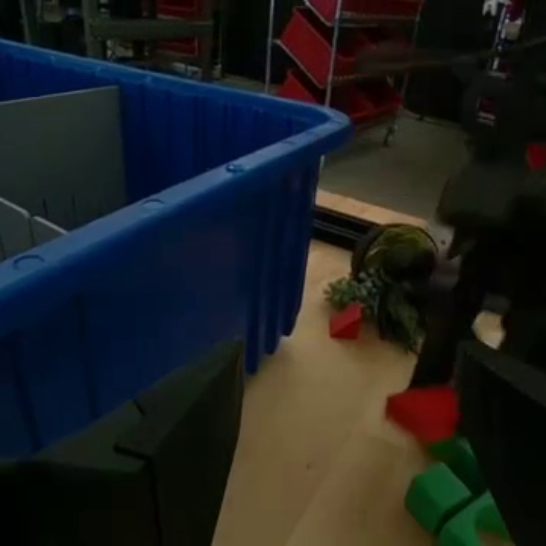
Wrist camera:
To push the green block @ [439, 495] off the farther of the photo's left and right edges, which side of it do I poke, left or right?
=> right
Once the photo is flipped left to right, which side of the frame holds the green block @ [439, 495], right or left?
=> left
